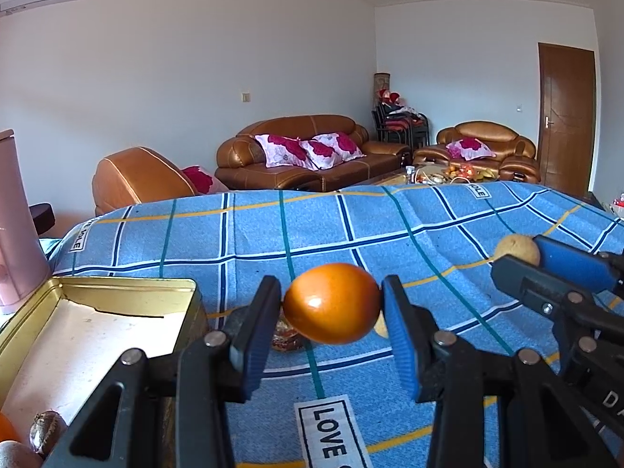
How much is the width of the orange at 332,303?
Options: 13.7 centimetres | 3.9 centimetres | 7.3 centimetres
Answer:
3.9 centimetres
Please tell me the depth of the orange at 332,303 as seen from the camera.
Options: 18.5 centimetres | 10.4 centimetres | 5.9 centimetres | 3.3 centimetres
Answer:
10.4 centimetres
